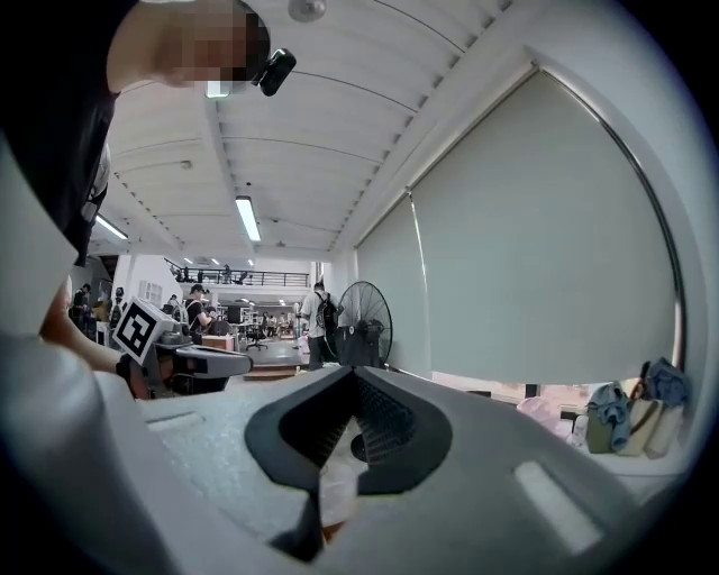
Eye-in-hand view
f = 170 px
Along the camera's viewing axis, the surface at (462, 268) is 1.17 m out.
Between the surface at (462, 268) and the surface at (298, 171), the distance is 2.05 m.
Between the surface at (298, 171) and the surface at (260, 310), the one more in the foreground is the surface at (298, 171).
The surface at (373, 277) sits 2.55 m from the camera.
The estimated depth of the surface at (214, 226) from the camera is 2.54 m.
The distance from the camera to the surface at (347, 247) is 3.26 m.
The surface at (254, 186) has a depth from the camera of 1.89 m.
